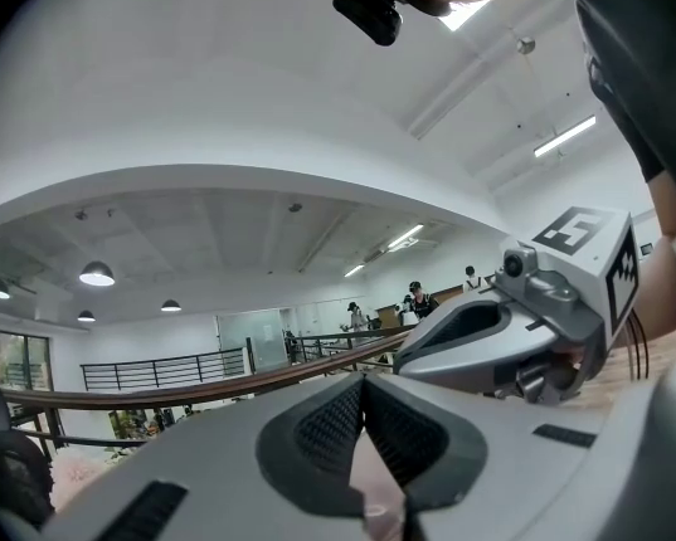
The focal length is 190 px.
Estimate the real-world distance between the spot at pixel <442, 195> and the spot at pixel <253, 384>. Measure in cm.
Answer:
My estimate is 268.1 cm.
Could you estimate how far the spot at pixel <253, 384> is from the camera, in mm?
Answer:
730 mm from the camera.
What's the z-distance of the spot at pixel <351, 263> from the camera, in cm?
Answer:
Looks like 547.9 cm.
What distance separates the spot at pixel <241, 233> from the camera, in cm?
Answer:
About 343.1 cm.
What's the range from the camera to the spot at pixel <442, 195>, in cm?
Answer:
I'd say 216.7 cm.
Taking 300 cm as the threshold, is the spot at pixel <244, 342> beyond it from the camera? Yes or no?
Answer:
yes
